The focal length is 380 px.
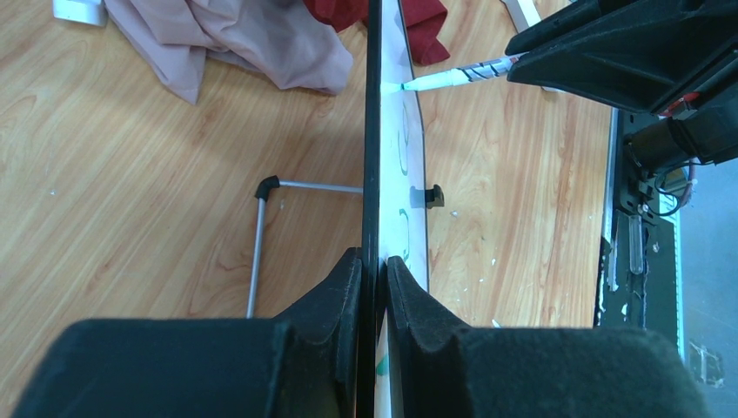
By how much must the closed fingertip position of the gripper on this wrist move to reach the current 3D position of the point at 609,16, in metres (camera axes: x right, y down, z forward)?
(0.111, -0.111, 0.026)

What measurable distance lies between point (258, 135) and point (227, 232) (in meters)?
0.094

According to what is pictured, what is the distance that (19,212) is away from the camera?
0.847 ft

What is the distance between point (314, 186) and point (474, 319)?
0.196 meters

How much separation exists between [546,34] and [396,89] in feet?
0.281

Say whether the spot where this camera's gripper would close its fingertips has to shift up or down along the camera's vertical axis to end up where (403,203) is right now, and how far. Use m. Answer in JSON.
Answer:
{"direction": "up", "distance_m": 0.023}

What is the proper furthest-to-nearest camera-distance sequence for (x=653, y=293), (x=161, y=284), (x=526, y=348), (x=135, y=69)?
(x=653, y=293) > (x=135, y=69) > (x=161, y=284) > (x=526, y=348)

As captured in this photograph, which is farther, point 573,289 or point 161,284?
point 573,289

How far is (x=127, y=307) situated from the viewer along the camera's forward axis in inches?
10.36

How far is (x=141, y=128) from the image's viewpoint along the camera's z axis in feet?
0.997

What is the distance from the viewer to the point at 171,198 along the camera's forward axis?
296 millimetres

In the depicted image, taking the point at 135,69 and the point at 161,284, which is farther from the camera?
the point at 135,69

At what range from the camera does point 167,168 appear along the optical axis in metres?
0.302

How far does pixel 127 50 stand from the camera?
0.319 m

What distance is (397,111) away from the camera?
185 mm

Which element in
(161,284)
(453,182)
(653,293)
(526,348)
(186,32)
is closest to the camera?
(526,348)

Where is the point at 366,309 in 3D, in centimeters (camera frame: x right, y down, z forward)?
(-0.3, 3.0, 11.7)

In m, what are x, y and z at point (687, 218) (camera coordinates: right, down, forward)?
(0.439, 0.007, 0.522)

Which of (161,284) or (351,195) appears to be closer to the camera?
(161,284)

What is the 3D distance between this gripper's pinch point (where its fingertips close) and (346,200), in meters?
0.204

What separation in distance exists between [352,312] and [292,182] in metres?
0.262

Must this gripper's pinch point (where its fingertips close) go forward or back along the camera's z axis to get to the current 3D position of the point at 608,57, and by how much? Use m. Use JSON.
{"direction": "forward", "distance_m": 0.039}

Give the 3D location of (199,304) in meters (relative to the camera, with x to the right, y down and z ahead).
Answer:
(-0.132, 0.068, 0.280)

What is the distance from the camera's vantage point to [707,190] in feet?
1.836

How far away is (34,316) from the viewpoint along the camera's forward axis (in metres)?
0.244

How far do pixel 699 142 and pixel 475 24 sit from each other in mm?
301

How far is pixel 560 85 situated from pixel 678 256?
0.425m
